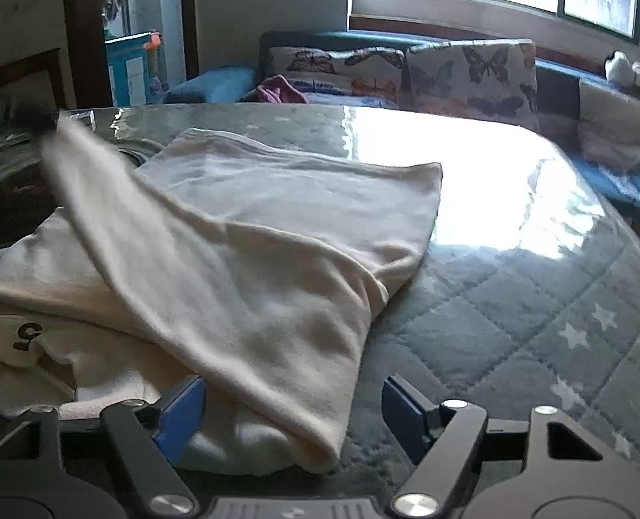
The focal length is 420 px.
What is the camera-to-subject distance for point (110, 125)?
1.860ft

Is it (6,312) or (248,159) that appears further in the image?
(248,159)

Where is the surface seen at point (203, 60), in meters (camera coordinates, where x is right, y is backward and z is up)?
(-0.603, -1.978, 1.074)

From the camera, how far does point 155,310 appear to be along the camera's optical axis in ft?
0.619

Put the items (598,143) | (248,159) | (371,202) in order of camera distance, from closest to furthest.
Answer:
(371,202)
(248,159)
(598,143)

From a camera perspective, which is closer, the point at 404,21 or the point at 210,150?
the point at 210,150

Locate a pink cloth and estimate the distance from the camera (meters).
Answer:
[278,90], 1.577 meters

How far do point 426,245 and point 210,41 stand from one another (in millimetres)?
2101

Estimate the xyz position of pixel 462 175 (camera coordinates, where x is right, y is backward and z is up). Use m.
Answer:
(0.146, -0.403, 0.087)

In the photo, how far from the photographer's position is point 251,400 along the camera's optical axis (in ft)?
0.514

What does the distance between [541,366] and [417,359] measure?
0.071 metres

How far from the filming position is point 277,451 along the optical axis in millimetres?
146

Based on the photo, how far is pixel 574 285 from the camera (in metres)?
0.255

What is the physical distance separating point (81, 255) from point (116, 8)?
13.373 ft

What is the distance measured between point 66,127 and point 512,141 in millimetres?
536

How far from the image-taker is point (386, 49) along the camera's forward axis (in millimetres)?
1710

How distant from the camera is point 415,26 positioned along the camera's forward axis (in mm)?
2016

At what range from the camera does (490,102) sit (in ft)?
5.468
